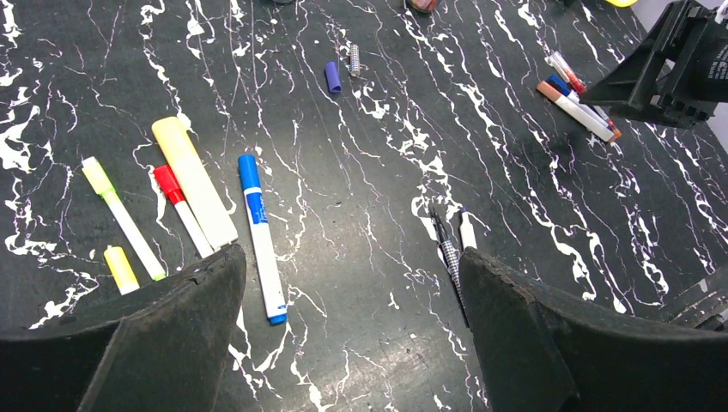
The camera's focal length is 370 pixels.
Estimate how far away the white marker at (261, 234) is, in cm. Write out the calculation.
Physical size ≈ 14.3 cm
Edges: (245, 155), (279, 323)
Size in pixels = √((279 − 245)² + (323 − 155)²) = 171 px
Distance = focal length × physical size ÷ size in pixels = 370 × 14.3 ÷ 171 = 30.9 cm
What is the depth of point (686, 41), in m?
0.35
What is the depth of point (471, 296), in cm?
13.2
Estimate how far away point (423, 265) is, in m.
0.35
